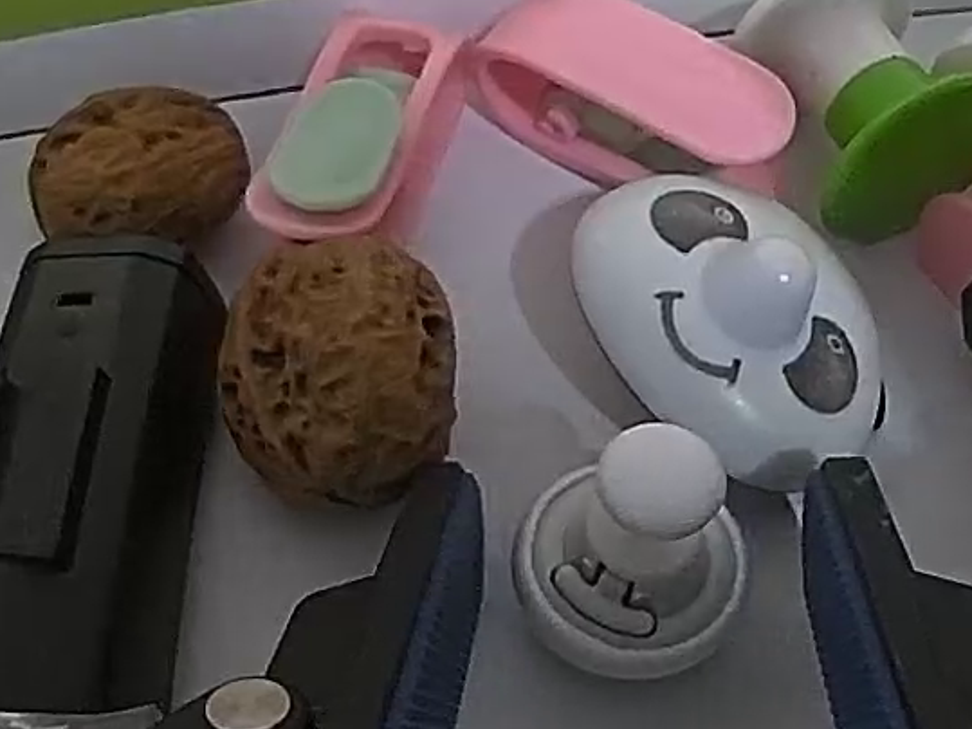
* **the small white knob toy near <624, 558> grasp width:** 1.0 inches
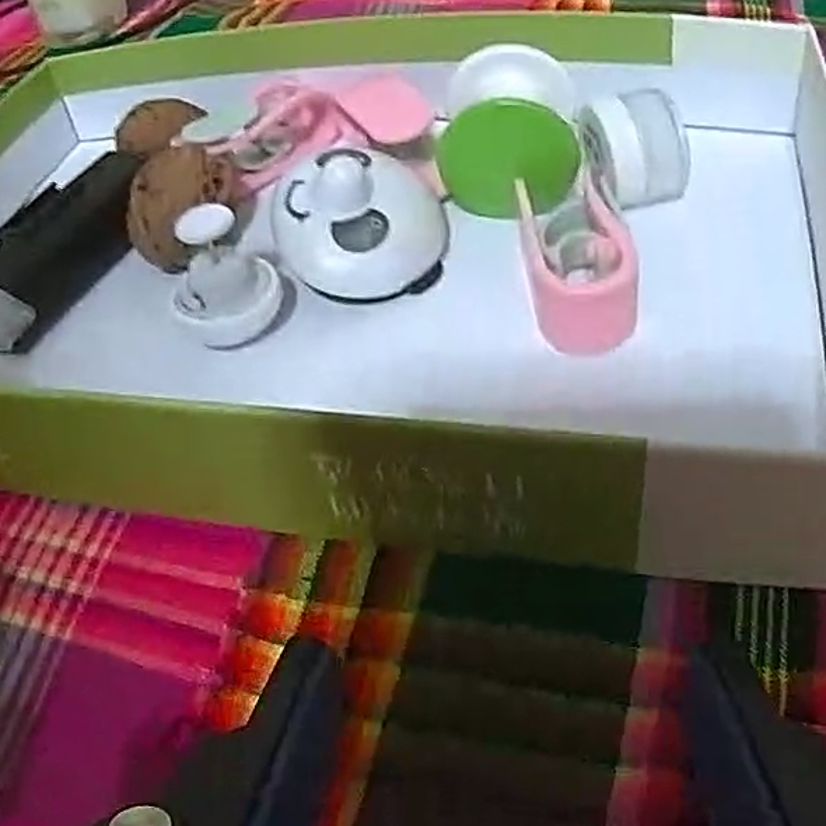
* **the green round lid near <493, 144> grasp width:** 1.3 inches
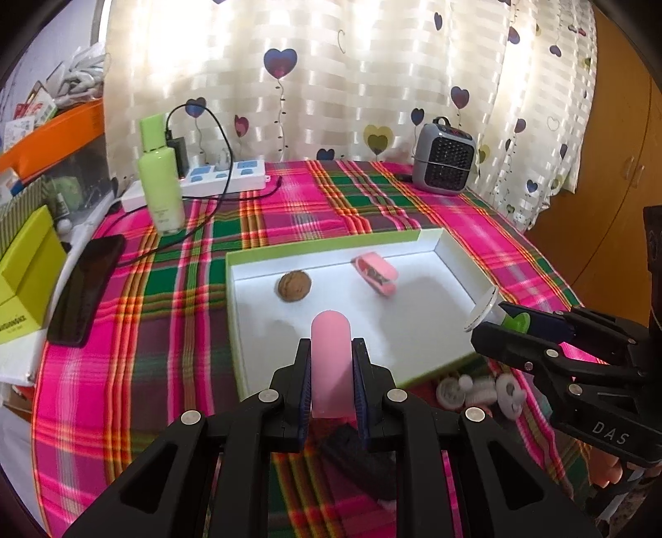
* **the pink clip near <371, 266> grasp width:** 1.1 inches
